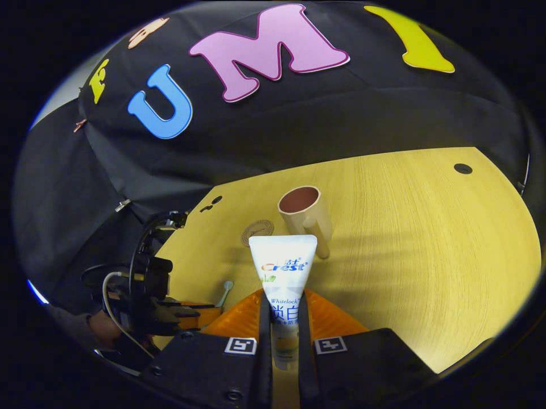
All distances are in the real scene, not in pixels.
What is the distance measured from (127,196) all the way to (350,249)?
3.742ft

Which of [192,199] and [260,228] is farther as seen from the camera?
[192,199]

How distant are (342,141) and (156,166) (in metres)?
0.833

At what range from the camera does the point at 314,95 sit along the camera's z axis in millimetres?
387

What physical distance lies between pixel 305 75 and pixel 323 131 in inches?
7.84

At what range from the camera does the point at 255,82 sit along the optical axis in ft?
1.251

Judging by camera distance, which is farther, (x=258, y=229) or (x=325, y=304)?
(x=258, y=229)

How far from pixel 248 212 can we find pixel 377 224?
37.0 centimetres

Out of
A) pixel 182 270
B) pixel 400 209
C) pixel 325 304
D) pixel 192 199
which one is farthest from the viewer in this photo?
pixel 192 199

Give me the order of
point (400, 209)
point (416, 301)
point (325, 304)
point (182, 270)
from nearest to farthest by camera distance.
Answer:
1. point (325, 304)
2. point (416, 301)
3. point (400, 209)
4. point (182, 270)

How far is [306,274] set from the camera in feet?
0.369

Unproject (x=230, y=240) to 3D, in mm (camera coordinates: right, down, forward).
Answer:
(-116, 109, 470)

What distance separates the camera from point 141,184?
0.819 metres

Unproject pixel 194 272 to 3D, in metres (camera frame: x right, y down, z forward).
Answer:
(-0.209, 0.201, 0.421)

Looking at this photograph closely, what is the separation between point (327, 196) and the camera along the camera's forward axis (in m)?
0.438

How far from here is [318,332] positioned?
0.242 feet

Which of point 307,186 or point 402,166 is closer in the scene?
point 307,186

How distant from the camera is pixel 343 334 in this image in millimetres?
68

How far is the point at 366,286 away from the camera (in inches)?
8.40

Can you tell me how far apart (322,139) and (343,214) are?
288mm

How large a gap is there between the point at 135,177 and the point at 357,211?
3.438 ft

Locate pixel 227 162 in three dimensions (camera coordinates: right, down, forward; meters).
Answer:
(-0.180, -0.188, 0.691)

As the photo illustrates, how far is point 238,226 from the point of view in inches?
20.11
